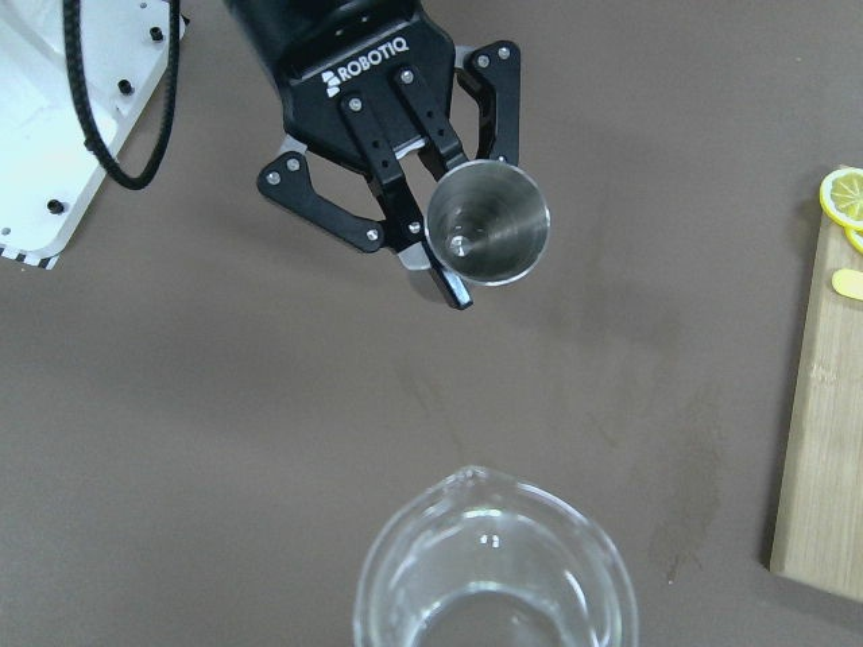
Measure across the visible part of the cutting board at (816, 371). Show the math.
Real size ≈ 24.7 cm
Edges: (816, 254), (816, 587)
Apparent size = 587 - 254 = 333 px
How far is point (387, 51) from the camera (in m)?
0.267
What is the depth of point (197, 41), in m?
0.565
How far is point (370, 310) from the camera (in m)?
0.479
